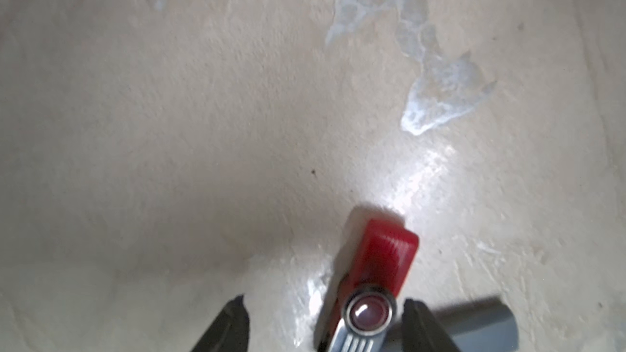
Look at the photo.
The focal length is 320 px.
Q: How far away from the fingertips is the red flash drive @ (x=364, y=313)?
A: approx. 1.3cm
